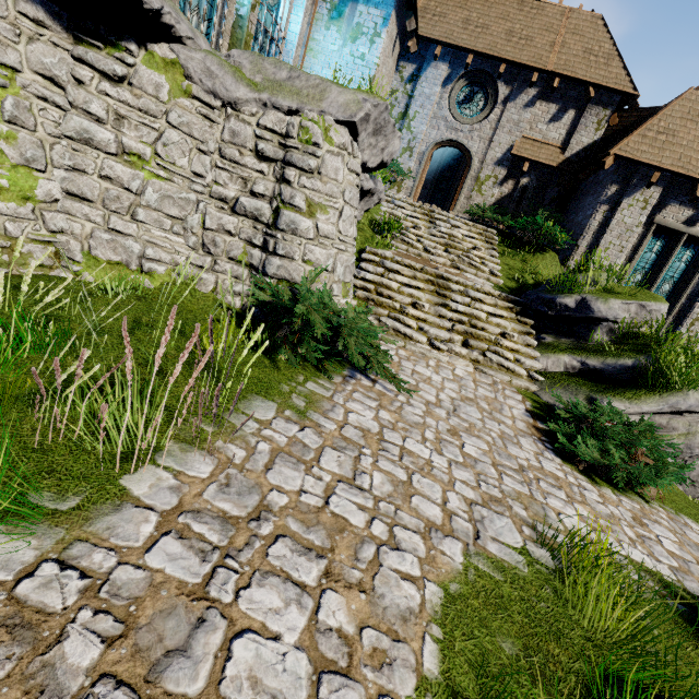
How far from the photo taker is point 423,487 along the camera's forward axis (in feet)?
11.8

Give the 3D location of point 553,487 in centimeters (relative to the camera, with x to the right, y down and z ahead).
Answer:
(277, 188, 475)

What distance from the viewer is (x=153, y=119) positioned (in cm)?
529

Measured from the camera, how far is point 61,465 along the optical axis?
7.52 ft

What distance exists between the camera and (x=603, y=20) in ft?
46.9

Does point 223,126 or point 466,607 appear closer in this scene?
point 466,607

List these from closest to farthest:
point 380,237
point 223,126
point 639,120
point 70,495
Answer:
point 70,495
point 223,126
point 380,237
point 639,120

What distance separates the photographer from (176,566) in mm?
1991

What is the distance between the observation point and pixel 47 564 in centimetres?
177

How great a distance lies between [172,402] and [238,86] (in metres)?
5.13

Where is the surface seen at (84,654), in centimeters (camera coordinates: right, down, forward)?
(-115, 132, 151)

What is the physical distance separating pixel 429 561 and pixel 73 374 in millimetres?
3504

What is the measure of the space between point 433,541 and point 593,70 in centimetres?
1852

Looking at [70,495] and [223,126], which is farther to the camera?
[223,126]

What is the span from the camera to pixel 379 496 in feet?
10.5

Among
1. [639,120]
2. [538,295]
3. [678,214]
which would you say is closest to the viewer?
[538,295]

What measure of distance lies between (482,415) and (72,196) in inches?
289

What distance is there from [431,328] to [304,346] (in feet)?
13.1

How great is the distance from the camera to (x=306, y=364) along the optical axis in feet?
17.2

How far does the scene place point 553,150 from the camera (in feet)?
47.7

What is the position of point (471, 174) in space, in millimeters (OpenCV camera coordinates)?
(5346, -7696, 15344)

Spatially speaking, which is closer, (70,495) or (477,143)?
(70,495)

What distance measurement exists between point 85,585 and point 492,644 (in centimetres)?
253
